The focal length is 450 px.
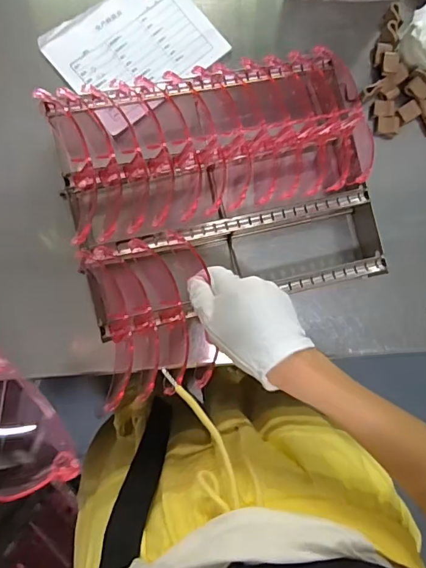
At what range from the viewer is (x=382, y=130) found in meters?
0.538

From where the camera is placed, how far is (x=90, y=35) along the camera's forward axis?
520 millimetres

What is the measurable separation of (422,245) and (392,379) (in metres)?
1.265

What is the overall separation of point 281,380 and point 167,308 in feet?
0.483

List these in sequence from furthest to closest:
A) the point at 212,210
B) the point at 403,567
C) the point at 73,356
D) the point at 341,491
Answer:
1. the point at 73,356
2. the point at 212,210
3. the point at 341,491
4. the point at 403,567

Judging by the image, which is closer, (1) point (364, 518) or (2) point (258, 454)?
(1) point (364, 518)

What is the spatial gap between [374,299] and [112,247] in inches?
12.12

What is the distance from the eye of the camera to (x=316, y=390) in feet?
1.152

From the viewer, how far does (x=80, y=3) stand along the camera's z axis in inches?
21.05

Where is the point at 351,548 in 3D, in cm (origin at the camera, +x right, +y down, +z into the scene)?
(10.3, 19.6, 32.3)

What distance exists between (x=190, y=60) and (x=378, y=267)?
0.321 metres

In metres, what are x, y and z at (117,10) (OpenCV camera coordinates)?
(-0.107, -0.313, 0.523)

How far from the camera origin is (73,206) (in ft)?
1.507

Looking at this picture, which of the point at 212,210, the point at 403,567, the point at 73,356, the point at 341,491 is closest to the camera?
the point at 403,567

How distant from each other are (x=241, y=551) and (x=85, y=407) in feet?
2.759

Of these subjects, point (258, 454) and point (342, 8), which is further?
point (342, 8)

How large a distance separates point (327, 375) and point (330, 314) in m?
0.182

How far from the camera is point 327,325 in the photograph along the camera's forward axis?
524 millimetres

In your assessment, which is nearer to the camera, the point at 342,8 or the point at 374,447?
the point at 374,447

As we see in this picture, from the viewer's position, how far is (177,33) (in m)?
0.530

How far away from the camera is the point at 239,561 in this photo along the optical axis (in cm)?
32.0

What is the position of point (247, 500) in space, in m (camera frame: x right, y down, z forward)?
(0.029, 0.179, 0.368)

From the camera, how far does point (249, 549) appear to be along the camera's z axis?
0.323 metres
